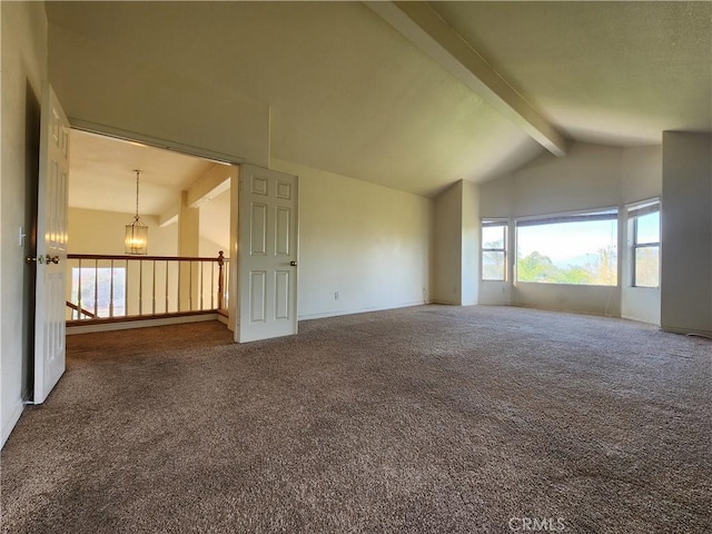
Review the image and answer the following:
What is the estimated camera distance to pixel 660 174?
4793 mm

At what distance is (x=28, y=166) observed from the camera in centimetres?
203

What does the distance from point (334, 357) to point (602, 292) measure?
5.46 meters

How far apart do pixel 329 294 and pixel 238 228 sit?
90.2 inches

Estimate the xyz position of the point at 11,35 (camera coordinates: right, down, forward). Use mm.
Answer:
(-1803, -1214, 1635)

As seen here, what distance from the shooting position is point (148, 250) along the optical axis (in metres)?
8.57

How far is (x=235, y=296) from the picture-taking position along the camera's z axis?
3.74 m

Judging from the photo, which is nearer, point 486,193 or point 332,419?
point 332,419

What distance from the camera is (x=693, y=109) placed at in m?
3.62

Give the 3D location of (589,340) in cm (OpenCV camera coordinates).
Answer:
(276, 88, 370)

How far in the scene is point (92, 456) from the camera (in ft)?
4.63

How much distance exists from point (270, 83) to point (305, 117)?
0.69 m

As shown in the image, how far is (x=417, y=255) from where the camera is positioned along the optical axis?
7.00 metres

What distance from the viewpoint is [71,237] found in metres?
7.65

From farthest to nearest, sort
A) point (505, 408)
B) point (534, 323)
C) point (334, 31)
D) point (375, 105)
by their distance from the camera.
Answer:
point (534, 323)
point (375, 105)
point (334, 31)
point (505, 408)

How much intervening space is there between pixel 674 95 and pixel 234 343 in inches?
220

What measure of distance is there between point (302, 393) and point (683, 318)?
5.15 meters

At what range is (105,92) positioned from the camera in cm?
275

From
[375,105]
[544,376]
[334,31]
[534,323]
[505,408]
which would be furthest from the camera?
[534,323]

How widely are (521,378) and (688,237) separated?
3.75m

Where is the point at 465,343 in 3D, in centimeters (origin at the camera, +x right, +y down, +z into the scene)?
(124, 86, 352)

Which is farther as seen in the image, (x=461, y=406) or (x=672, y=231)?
(x=672, y=231)

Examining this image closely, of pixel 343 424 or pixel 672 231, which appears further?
pixel 672 231
